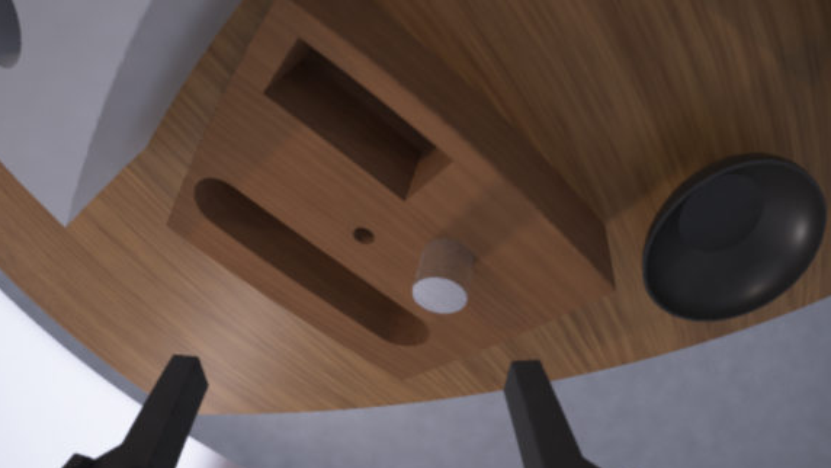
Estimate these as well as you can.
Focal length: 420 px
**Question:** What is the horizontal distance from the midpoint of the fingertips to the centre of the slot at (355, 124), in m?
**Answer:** 0.062 metres

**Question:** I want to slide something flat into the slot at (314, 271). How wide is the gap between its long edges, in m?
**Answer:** 0.027 metres

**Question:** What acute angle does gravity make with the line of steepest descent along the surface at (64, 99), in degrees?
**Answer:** 90°

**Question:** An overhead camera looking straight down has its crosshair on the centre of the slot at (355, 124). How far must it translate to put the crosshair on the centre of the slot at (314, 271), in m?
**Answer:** 0.070 metres

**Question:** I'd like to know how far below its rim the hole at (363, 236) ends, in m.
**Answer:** 0.006 metres

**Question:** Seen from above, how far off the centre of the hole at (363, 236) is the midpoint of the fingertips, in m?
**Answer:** 0.020 metres

